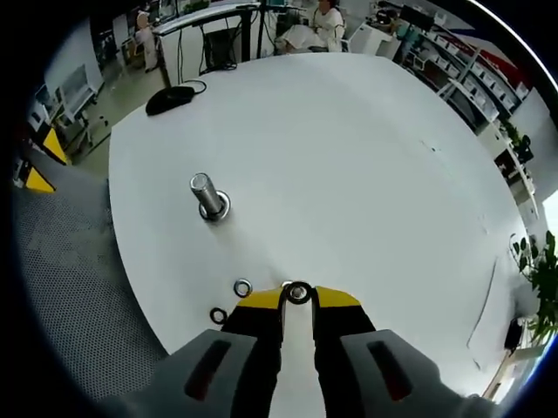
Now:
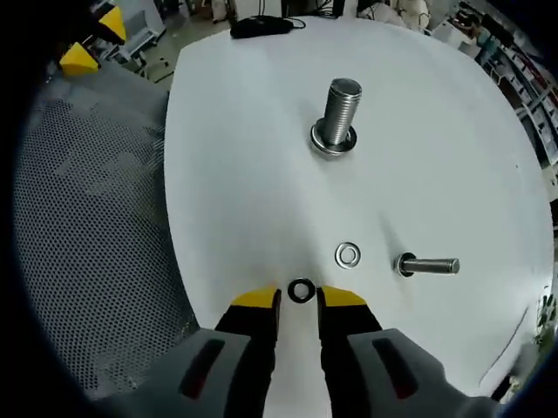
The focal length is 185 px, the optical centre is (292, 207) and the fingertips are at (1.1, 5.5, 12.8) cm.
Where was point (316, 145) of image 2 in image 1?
[203, 217]
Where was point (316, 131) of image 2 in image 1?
[202, 206]
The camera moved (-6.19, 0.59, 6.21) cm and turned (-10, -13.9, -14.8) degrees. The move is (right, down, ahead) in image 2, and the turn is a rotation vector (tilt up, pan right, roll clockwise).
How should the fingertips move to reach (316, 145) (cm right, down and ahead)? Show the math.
In image 1: (203, 217)
Lens distortion: too large to triangulate
Depth ~ 13.5 cm
Right of the camera ~ 1.8 cm
Down from the camera ~ -4.7 cm
Offset = (right, down, depth) - fingertips = (1.8, -4.7, 13.5) - (1.1, 5.5, 12.8) = (0.7, -10.2, 0.7) cm
Between the fingers? no
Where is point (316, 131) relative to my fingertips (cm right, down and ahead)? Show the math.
In image 1: (202, 206)
Lens distortion: too large to triangulate
Depth ~ 13.4 cm
Right of the camera ~ 1.8 cm
Down from the camera ~ -6.0 cm
Offset = (right, down, depth) - fingertips = (1.8, -6.0, 13.4) - (1.1, 5.5, 12.8) = (0.7, -11.5, 0.6) cm
Between the fingers? no
